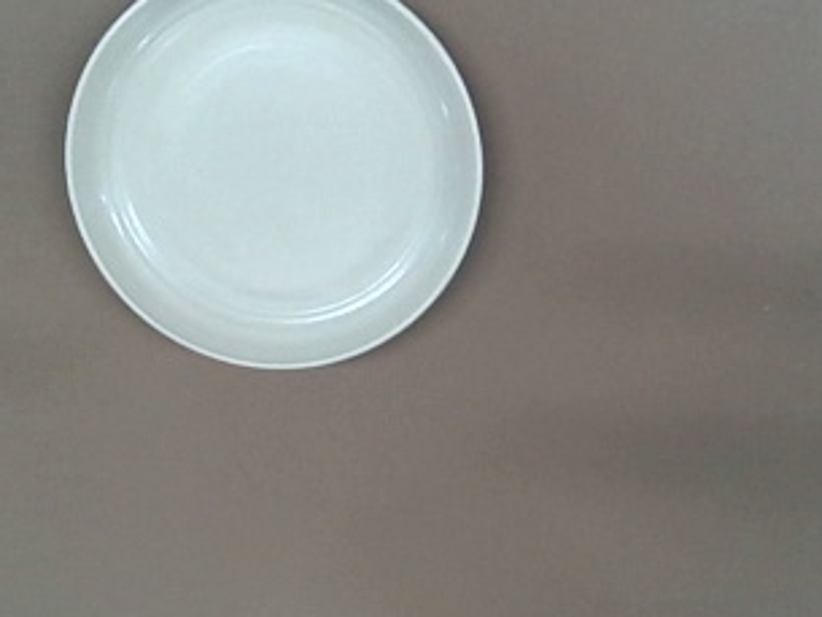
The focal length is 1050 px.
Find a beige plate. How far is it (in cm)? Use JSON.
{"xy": [273, 163], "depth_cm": 51.7}
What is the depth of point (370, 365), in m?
0.552
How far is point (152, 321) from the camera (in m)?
0.525
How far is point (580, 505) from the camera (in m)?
0.573
